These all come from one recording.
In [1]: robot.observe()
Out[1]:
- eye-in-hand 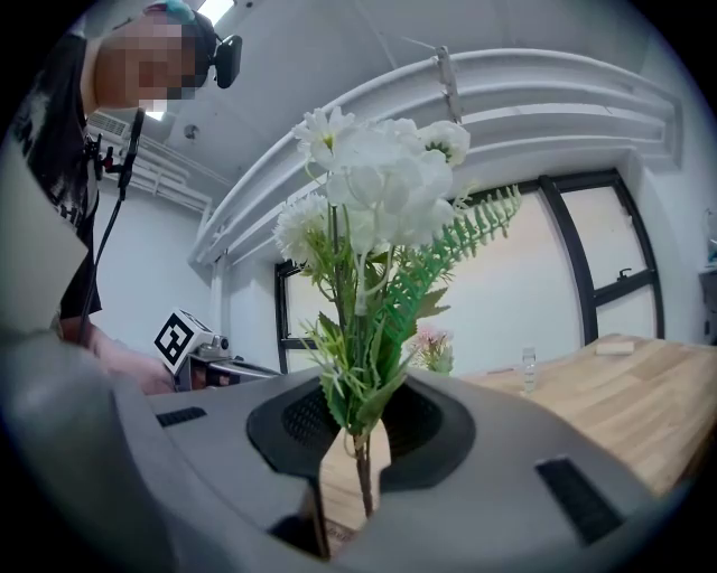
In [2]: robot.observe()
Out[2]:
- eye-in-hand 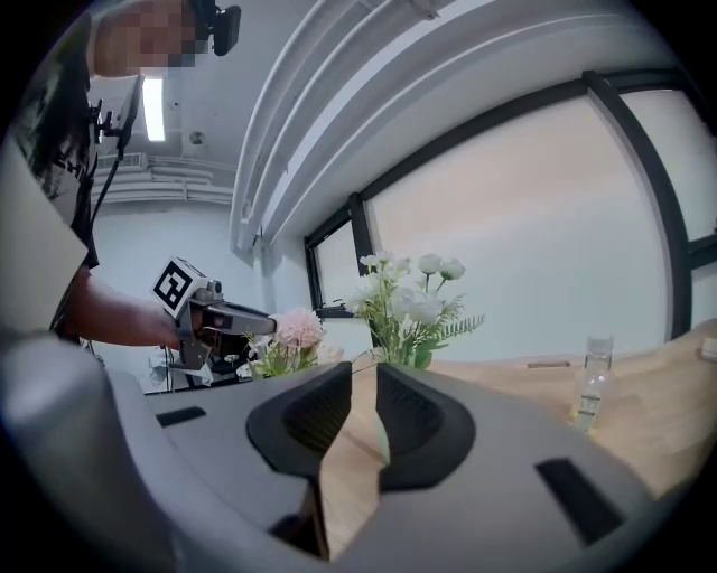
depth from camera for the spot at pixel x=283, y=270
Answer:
1.67 metres.
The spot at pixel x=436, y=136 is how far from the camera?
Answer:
0.69 metres.
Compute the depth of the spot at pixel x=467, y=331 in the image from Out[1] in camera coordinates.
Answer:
0.95 metres.
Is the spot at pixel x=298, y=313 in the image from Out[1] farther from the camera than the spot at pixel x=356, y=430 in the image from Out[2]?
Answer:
Yes.
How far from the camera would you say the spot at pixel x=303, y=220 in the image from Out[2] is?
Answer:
1.46 metres.
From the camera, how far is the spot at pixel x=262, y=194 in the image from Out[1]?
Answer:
1.05 metres.
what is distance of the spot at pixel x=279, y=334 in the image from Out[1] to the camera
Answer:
1.63 metres.
